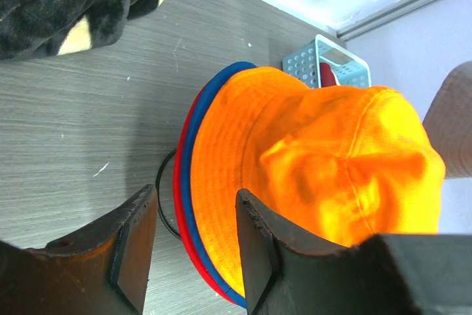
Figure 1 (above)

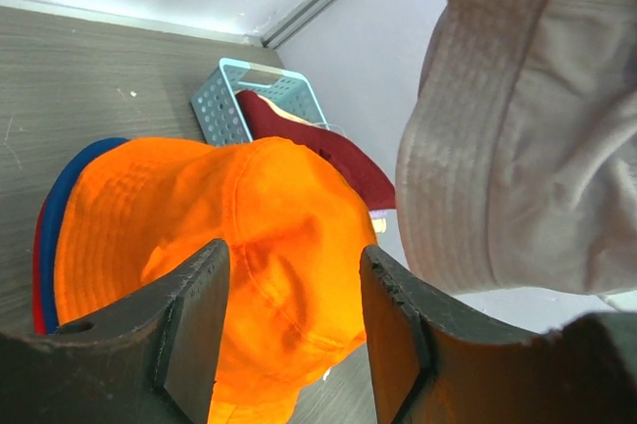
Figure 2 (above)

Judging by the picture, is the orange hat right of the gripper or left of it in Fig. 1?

right

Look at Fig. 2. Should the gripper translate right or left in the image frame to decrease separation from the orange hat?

left

